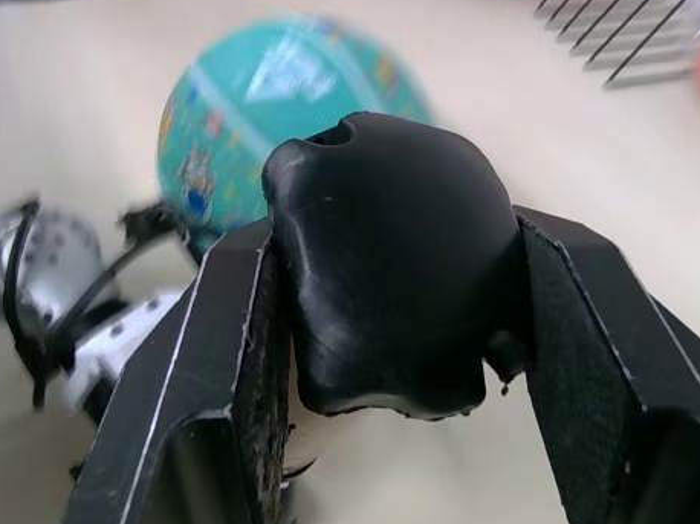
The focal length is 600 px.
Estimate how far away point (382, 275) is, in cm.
7.7
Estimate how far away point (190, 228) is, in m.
0.332
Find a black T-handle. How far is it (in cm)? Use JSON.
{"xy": [384, 266], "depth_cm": 7.7}
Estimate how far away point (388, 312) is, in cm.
7.5
